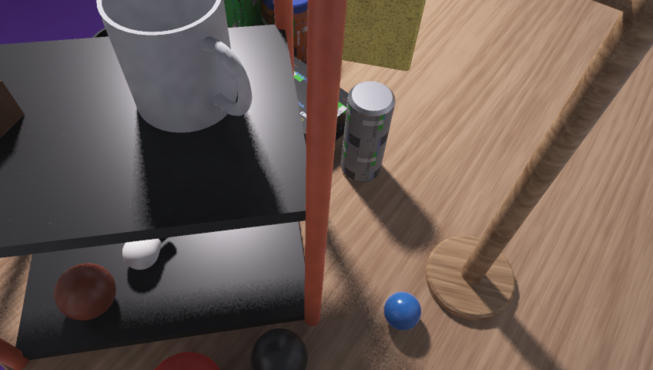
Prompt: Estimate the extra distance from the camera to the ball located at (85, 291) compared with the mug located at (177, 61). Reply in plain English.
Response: The gap is 14.9 centimetres.

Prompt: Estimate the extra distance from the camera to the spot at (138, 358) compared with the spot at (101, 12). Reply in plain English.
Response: The gap is 19.2 centimetres.

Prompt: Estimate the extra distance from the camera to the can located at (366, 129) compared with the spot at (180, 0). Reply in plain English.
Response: The gap is 17.7 centimetres.

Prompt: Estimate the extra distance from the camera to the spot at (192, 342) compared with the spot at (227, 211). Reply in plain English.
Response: The gap is 17.3 centimetres.

